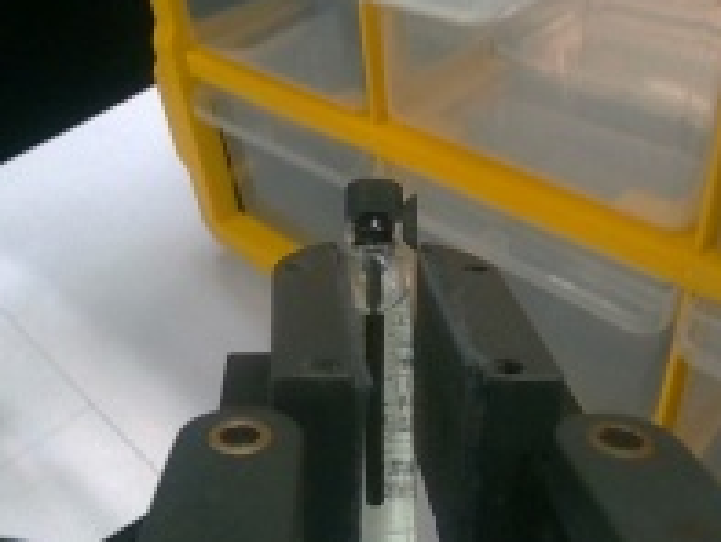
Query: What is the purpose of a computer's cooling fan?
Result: It moves air through the computer to carry heat away from its components.
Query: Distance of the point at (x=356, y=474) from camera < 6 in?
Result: Yes.
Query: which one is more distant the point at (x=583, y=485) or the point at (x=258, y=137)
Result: The point at (x=258, y=137).
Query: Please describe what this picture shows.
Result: A black gripper holds a slender, transparent, black-topped item with printed markings, in front of a yellow-framed unit with translucent drawers on a pale surface.
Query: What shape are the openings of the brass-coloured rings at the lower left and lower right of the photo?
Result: Round
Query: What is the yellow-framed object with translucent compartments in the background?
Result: A storage drawer organizer
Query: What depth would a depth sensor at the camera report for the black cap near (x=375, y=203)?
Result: 4 in.
